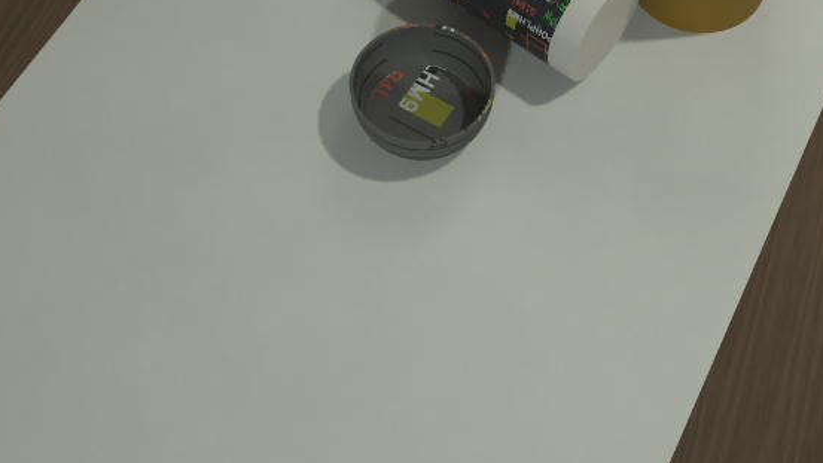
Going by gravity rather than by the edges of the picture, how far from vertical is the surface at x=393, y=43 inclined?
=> 7 degrees
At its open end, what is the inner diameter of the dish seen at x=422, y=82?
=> 7 cm
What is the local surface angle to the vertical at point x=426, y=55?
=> 24 degrees
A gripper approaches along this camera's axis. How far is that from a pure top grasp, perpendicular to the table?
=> 28 degrees
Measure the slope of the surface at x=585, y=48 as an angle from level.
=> 89 degrees
